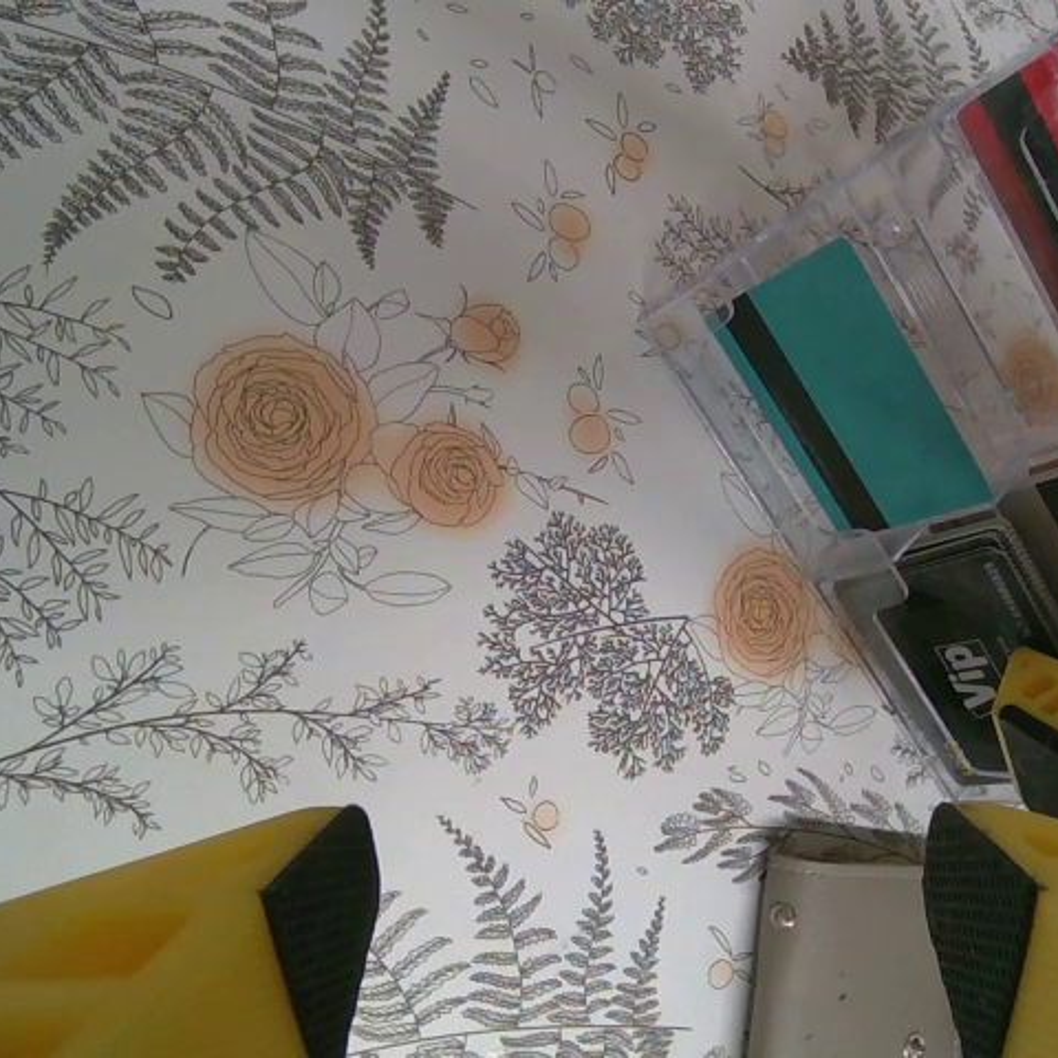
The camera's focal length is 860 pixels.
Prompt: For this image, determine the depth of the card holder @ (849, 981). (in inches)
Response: Roughly 9.6 inches from the viewpoint.

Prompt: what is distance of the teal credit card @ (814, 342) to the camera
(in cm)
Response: The camera is 23.2 centimetres from the teal credit card @ (814, 342).

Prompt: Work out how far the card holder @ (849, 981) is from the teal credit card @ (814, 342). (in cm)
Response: approx 18.1 centimetres

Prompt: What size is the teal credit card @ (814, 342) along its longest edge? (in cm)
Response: Around 7.8 centimetres long.

